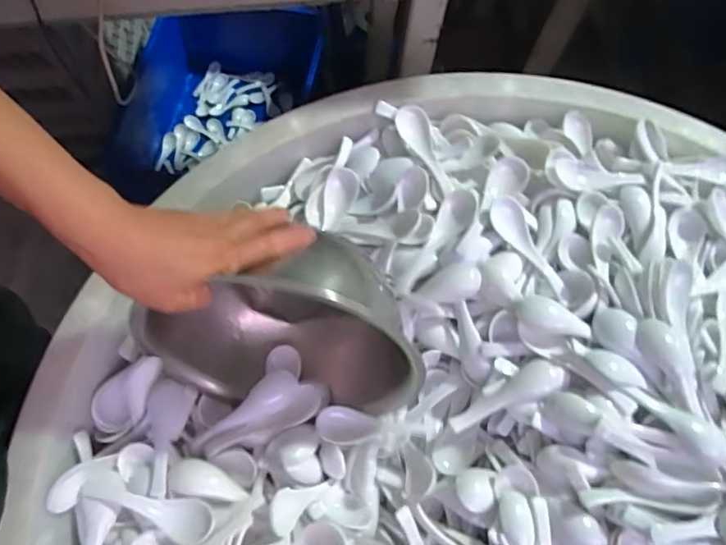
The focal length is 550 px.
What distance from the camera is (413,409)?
1.830ft

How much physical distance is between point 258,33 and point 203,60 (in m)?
0.182

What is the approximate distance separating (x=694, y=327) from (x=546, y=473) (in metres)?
0.187

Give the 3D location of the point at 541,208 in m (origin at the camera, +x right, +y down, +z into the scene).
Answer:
(0.177, -0.063, 0.559)

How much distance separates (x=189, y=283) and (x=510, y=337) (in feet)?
1.035

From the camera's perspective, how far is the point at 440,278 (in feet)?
1.753

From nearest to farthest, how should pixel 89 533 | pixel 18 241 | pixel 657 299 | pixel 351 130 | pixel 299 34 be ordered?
pixel 89 533
pixel 657 299
pixel 351 130
pixel 18 241
pixel 299 34

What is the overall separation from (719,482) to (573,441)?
0.112 m

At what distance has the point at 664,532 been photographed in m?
0.448

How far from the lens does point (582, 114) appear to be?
622 millimetres

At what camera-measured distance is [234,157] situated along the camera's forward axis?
1.871 feet

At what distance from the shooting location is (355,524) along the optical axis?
51.0cm

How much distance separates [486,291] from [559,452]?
6.12 inches

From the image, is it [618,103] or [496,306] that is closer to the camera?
[496,306]

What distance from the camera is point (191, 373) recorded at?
539 mm

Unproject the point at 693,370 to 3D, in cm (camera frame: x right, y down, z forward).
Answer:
(29.0, 8.6, 50.3)

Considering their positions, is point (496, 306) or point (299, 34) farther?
point (299, 34)

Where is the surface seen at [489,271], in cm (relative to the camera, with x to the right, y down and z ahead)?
(12.0, -0.1, 53.5)

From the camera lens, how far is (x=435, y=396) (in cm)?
55.6

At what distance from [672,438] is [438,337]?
0.214 metres

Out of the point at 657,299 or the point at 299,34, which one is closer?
the point at 657,299

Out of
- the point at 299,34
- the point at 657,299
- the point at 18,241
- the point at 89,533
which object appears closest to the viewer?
the point at 89,533

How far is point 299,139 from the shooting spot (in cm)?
58.5
